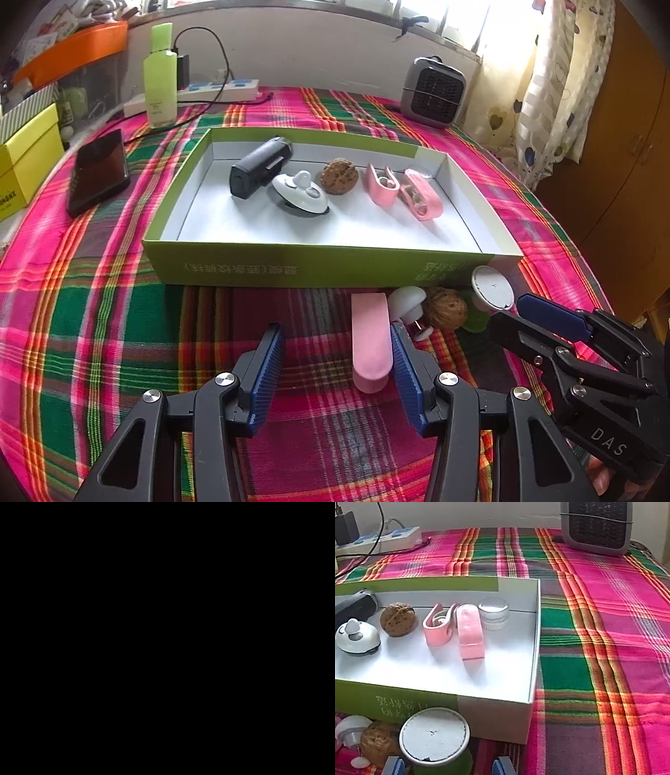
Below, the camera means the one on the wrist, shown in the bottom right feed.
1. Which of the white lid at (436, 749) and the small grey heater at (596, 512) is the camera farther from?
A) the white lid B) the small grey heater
B) the small grey heater
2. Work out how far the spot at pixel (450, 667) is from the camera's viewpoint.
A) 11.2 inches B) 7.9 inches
B) 7.9 inches
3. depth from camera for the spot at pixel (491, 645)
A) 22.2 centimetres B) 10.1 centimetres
A) 22.2 centimetres
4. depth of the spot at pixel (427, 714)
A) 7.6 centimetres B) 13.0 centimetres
B) 13.0 centimetres
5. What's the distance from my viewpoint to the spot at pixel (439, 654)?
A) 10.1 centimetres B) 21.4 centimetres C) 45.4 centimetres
B) 21.4 centimetres
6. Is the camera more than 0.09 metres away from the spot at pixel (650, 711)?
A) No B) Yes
B) Yes
